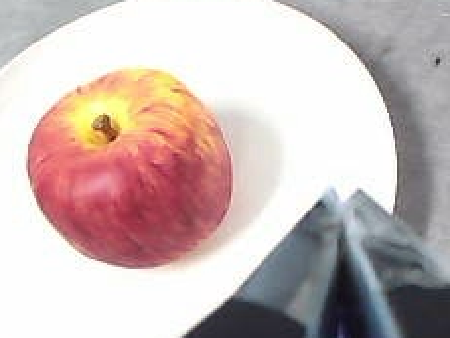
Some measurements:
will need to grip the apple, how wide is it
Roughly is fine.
7 cm

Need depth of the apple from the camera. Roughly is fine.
31 cm

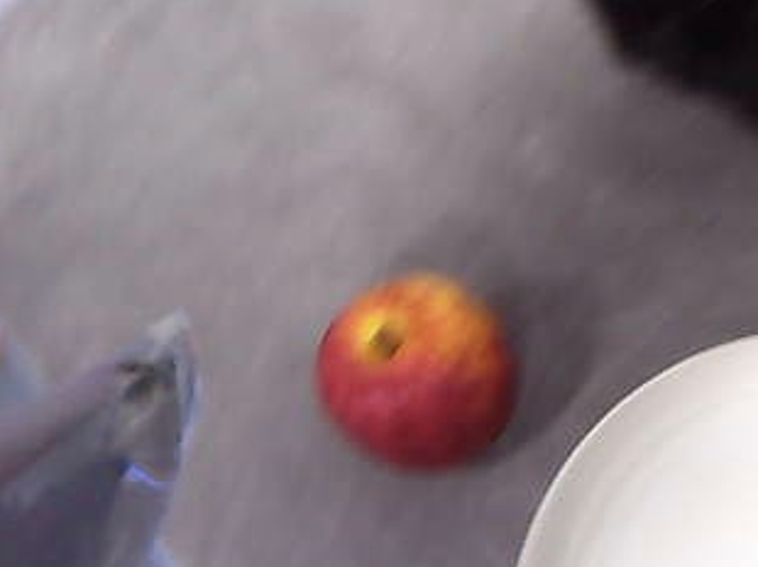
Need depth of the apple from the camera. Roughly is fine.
41 cm

